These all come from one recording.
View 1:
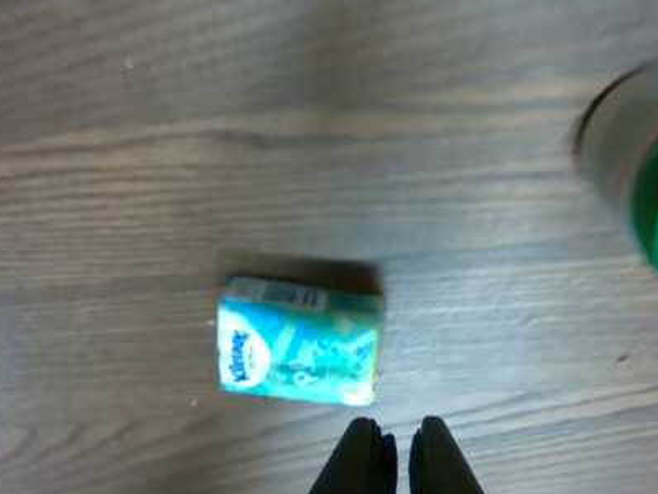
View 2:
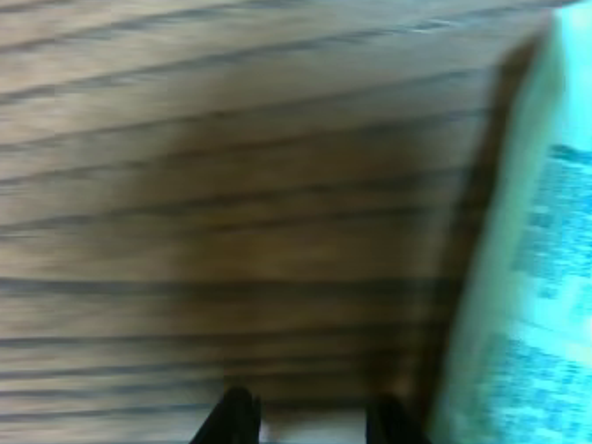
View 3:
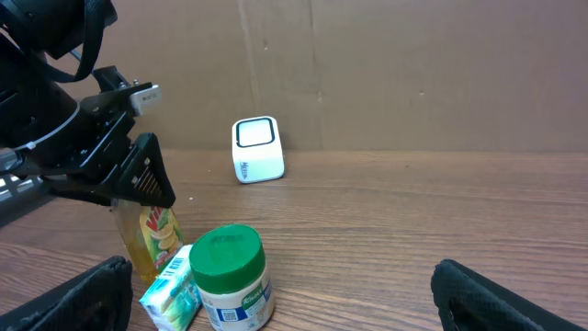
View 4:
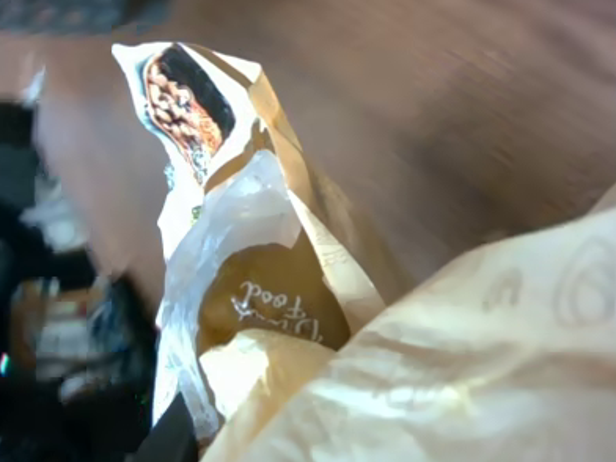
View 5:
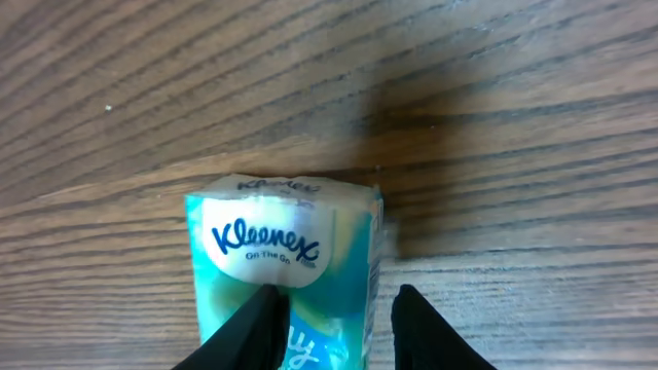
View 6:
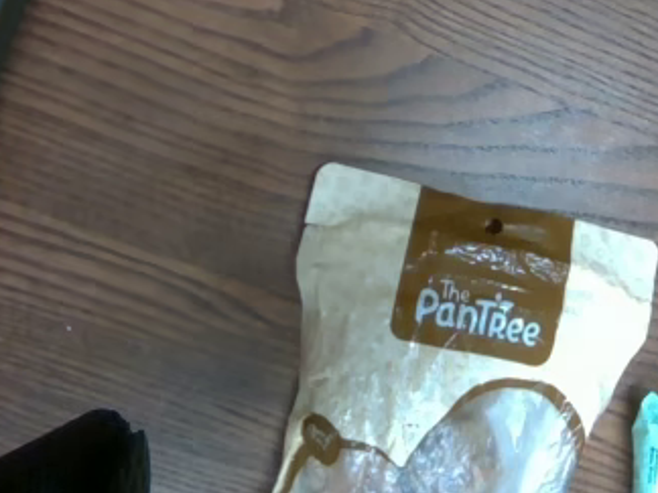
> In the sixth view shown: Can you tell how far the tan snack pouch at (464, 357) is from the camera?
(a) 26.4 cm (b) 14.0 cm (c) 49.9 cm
a
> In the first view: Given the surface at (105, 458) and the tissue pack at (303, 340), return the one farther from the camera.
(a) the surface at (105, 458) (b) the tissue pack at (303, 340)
a
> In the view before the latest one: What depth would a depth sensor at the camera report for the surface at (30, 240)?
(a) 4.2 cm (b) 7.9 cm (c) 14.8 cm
c
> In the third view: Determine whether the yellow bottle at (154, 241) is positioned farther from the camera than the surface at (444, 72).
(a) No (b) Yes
a
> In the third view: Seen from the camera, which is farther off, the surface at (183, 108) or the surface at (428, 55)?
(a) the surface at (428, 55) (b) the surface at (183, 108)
b
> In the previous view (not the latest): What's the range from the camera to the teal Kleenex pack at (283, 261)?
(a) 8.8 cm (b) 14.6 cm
a
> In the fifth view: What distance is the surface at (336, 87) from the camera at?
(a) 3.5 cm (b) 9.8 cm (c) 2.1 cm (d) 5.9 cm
b
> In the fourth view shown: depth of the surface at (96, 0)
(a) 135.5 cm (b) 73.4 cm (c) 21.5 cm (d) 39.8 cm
d
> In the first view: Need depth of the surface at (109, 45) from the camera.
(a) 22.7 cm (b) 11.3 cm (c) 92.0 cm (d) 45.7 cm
a
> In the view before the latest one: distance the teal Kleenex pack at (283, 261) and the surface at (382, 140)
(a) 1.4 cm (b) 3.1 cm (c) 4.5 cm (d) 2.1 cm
c
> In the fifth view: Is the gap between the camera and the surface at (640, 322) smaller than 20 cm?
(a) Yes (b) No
a
